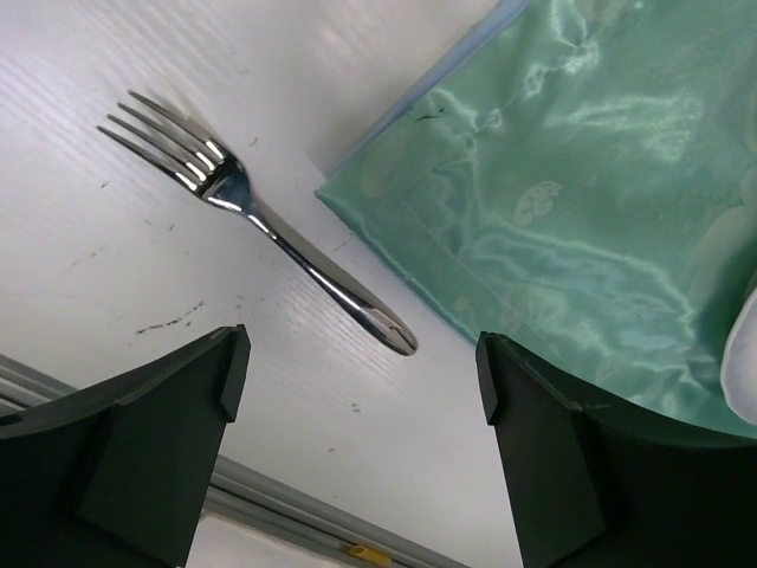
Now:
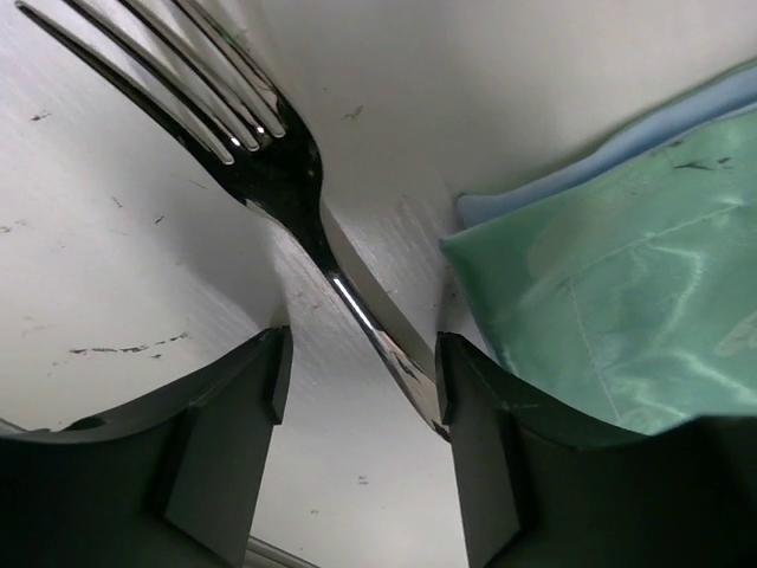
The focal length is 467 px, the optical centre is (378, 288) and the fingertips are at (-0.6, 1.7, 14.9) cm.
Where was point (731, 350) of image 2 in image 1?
[526, 219]
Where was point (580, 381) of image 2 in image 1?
[450, 273]
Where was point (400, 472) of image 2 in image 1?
[381, 394]
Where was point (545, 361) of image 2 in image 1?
[416, 258]
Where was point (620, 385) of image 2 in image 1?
[479, 267]
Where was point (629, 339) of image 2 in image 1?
[466, 233]
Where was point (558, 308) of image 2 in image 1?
[404, 218]
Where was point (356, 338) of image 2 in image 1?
[307, 280]
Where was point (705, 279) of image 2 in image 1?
[485, 180]
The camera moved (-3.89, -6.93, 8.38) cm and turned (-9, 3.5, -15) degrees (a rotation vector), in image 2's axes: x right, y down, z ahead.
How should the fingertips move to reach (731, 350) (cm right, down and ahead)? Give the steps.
Match in image 1: (526, 219)
Lens distortion: small
Corrected for the turn = (526, 219) rotated by (9, -3.5, 15) degrees = (522, 183)
Disparity in x = 522 − 731 = -209 px
Pixels from centre = 522 − 378 = 144 px
Depth = (focal length × move right − pixels from centre × move ahead) ÷ disparity = (467 × (-3.89) − 144 × 8.38) ÷ (-209) = (-1816.63 − 1206.72) ÷ (-209) = -3023.35 ÷ (-209) = 14.5 cm
Right of the camera ≈ 11.1 cm
Down from the camera ≈ 2.0 cm
Offset = (right, down, depth) − fingertips = (11.1, 2.0, 14.5) − (-0.6, 1.7, 14.9) = (11.7, 0.3, -0.4) cm
Between the fingers? no
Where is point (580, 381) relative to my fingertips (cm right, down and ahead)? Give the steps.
Match in image 1: (450, 273)
Lens distortion: small
Corrected for the turn = (450, 273) rotated by (9, -3.5, 15) degrees = (433, 216)
Disparity in y = 216 − 381 = -165 px
Pixels from centre = 216 − 288 = -72 px
Depth = (focal length × move down − pixels from centre × move ahead) ÷ disparity = (467 × (-6.93) − (-72) × 8.38) ÷ (-165) = (-3236.31 − (-603.36)) ÷ (-165) = -2632.95 ÷ (-165) = 16.0 cm
Right of the camera = (x − centre x) × depth ÷ focal length = (580 − 378) × 16.0 ÷ 467 = 6.9 cm
Down from the camera = (y − centre y) × depth ÷ focal length = (381 − 288) × 16.0 ÷ 467 = 3.2 cm
Offset = (right, down, depth) − fingertips = (6.9, 3.2, 16.0) − (-0.6, 1.7, 14.9) = (7.5, 1.5, 1.1) cm
Between the fingers? no
